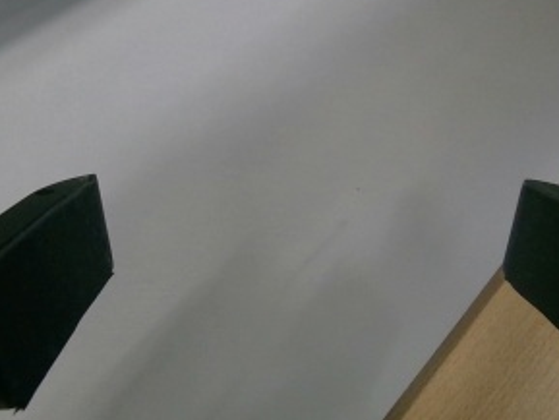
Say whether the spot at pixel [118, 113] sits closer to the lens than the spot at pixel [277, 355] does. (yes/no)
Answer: no
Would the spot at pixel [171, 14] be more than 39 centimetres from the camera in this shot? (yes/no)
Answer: no
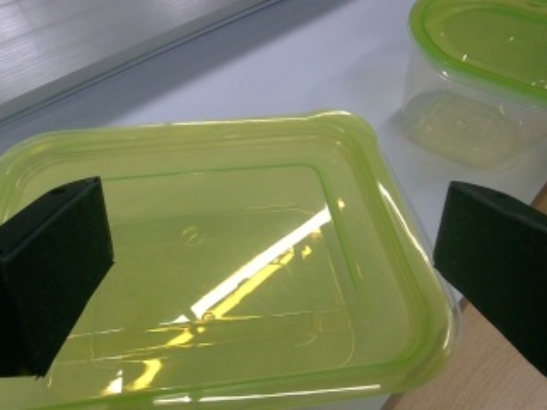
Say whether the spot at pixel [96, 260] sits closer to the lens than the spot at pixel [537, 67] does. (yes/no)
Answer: yes
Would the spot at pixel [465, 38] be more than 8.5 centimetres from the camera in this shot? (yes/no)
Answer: yes
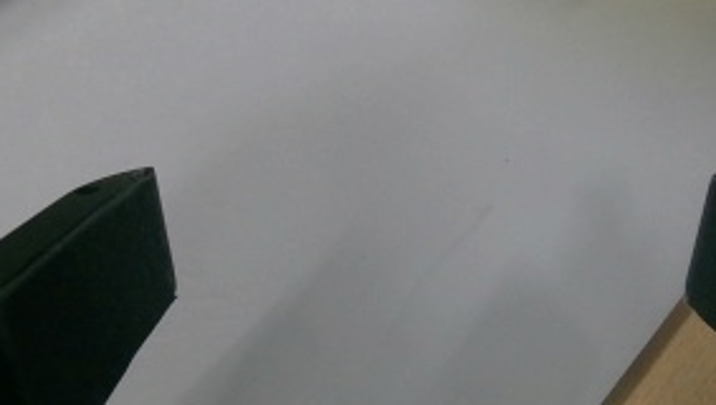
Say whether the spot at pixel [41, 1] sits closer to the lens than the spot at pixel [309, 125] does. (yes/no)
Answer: no
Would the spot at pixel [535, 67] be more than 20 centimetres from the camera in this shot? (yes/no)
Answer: no
